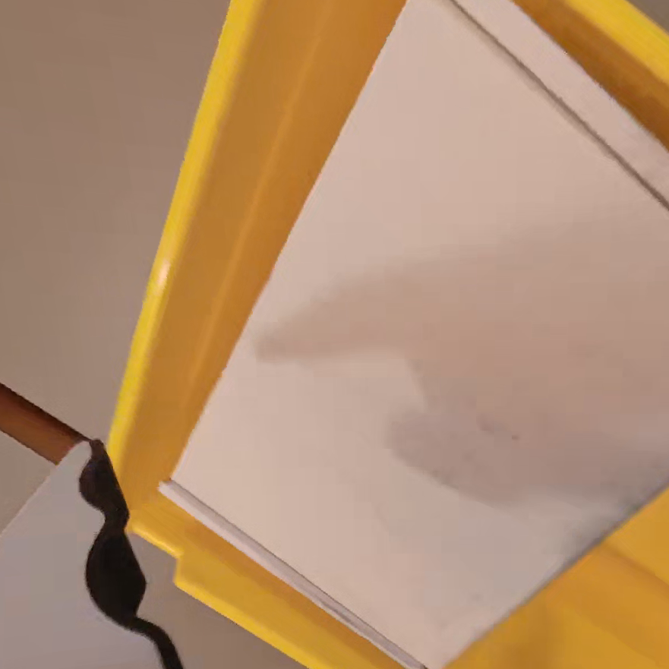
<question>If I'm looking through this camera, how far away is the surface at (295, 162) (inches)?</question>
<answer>about 7.6 inches</answer>
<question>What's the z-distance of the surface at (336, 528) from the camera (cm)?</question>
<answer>about 17.3 centimeters</answer>
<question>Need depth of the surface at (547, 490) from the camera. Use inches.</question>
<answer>about 5.5 inches</answer>
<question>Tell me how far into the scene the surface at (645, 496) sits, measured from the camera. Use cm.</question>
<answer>about 13.0 centimeters</answer>
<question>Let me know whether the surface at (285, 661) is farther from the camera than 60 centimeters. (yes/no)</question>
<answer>no</answer>
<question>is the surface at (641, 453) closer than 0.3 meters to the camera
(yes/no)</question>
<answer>yes</answer>
